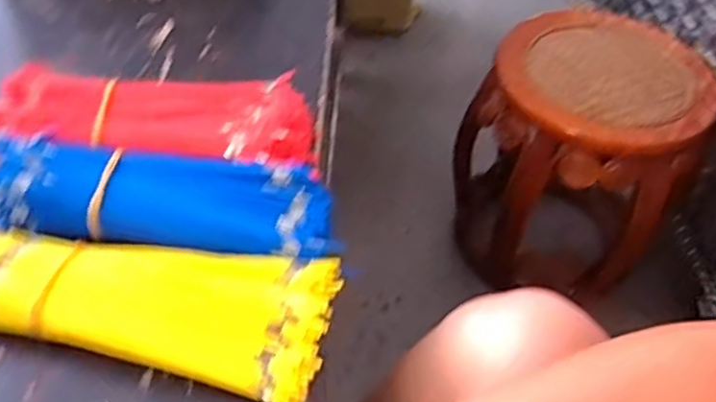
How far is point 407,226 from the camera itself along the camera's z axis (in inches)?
51.58

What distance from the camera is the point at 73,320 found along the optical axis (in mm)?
418

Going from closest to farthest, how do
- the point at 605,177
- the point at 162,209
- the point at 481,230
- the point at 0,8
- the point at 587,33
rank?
the point at 162,209 < the point at 0,8 < the point at 605,177 < the point at 587,33 < the point at 481,230

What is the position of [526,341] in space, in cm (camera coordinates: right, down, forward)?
(11.3, 9.4, 44.6)

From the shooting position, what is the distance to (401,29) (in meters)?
1.591

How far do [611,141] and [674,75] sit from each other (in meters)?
0.188

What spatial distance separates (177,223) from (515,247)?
0.730 meters

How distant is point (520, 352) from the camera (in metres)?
0.445

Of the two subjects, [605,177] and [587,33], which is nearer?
[605,177]

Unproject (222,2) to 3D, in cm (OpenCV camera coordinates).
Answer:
(-14.5, -21.2, 70.8)

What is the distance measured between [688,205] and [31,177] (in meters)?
1.025

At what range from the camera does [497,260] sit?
1106 millimetres

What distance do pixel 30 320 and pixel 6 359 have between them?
0.030 metres

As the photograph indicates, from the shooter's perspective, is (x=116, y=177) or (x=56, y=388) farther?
(x=116, y=177)

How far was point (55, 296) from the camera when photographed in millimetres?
423

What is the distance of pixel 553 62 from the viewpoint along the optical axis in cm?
97.2

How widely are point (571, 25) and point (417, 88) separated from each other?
0.521m

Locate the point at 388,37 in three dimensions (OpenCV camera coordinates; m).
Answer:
(0.073, -0.388, 1.574)

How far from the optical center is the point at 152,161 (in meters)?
0.506

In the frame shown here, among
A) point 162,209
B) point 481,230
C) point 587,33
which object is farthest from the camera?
point 481,230

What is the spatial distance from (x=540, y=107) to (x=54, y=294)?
0.678 meters

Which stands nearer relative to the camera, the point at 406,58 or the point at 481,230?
the point at 481,230

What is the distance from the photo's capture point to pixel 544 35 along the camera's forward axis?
99.9cm
